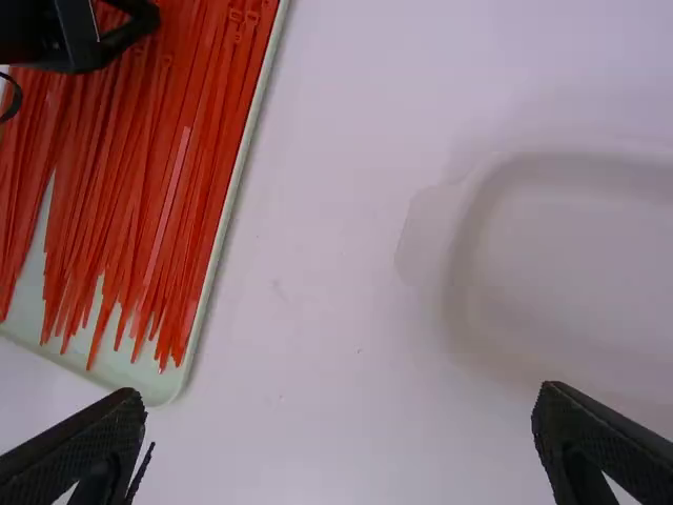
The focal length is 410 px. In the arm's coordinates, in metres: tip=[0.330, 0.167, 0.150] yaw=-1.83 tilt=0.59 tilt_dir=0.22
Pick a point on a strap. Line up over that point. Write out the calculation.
Strap: pixel (13, 113)
Where the gripper would land: (425, 327)
Offset right in the image ≈ -0.360 m
Offset up in the image ≈ 0.186 m
Image right, in the arm's axes = (cos(yaw), sin(yaw)) = (cos(-1.83), sin(-1.83)) = (-0.256, -0.967)
Image up, in the arm's axes = (-sin(yaw), cos(yaw)) = (0.967, -0.256)
Move = offset right × image right + offset up × image up = -0.360 × (-0.256, -0.967) + 0.186 × (0.967, -0.256) = (0.272, 0.301) m
Target = tip + move = (0.330, 0.167) + (0.272, 0.301) = (0.602, 0.468) m
Length of the move = √(0.272² + 0.301²) = 0.406 m
Lined up to begin with (within 0.02 m)? 0.406 ≥ 0.02, so no
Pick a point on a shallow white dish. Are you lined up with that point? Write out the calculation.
Shallow white dish: pixel (113, 370)
Where the gripper would land: (425, 327)
Offset right in the image ≈ -0.257 m
Offset up in the image ≈ -0.042 m
Image right, in the arm's axes = (cos(yaw), sin(yaw)) = (cos(-1.83), sin(-1.83)) = (-0.256, -0.967)
Image up, in the arm's axes = (-sin(yaw), cos(yaw)) = (0.967, -0.256)
Move = offset right × image right + offset up × image up = -0.257 × (-0.256, -0.967) + (-0.042) × (0.967, -0.256) = (0.025, 0.259) m
Target = tip + move = (0.330, 0.167) + (0.025, 0.259) = (0.355, 0.426) m
Length of the move = √(0.025² + 0.259²) = 0.260 m
Lined up (within 0.02 m)? 0.260 ≥ 0.02, so no
